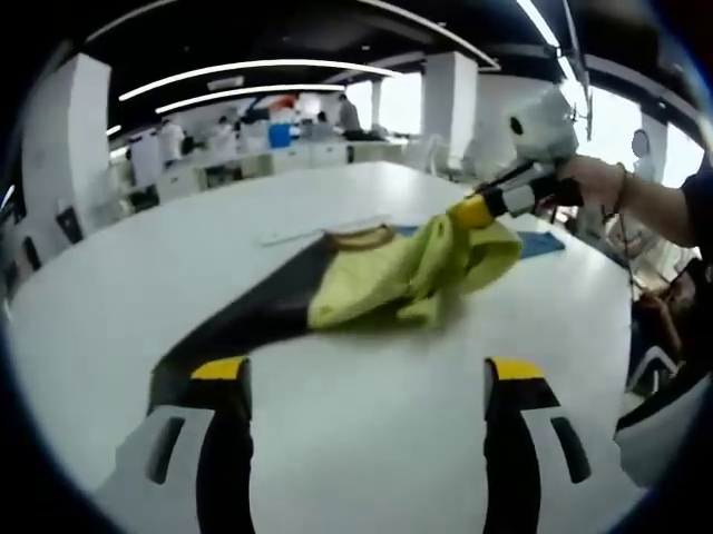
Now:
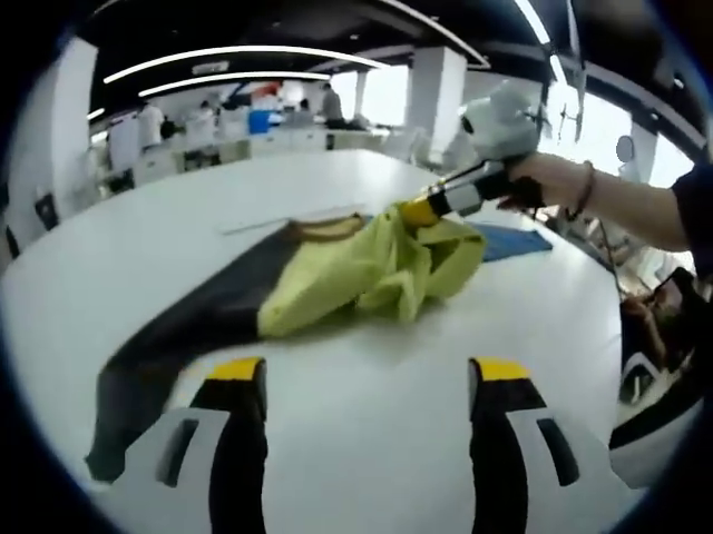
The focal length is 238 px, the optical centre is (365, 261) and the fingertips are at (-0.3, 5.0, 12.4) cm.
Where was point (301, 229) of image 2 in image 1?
[336, 240]
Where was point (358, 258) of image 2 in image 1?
[402, 261]
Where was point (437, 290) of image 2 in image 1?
[465, 291]
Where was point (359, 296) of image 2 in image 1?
[394, 296]
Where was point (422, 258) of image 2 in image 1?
[460, 261]
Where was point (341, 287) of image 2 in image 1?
[379, 287]
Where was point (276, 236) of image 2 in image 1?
[314, 246]
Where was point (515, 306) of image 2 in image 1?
[531, 304]
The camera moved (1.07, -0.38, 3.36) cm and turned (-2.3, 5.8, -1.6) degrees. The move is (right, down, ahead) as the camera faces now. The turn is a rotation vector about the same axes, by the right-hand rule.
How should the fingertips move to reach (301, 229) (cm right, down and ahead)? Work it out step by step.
Same point in image 1: (336, 240)
Lens distortion: too large to triangulate
Estimated depth ≈ 33.4 cm
Right of the camera ≈ -9.3 cm
Down from the camera ≈ -4.6 cm
From the fingertips = (right, down, depth) - fingertips = (-9.3, -4.6, 33.4) - (-0.3, 5.0, 12.4) = (-9.0, -9.6, 21.0) cm
Between the fingers? no
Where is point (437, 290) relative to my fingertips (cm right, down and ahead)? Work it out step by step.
Same point in image 1: (465, 291)
Lens distortion: small
Corrected for the turn = (465, 291) rotated by (2.3, -5.8, 1.6) degrees = (437, 283)
Parallax in y = 283 - 290 = -7 px, too small to triangulate
Estimated depth ≈ 24.2 cm
Right of the camera ≈ 7.6 cm
Down from the camera ≈ 3.1 cm
From the fingertips = (right, down, depth) - fingertips = (7.6, 3.1, 24.2) - (-0.3, 5.0, 12.4) = (7.9, -1.9, 11.8) cm
Between the fingers? no
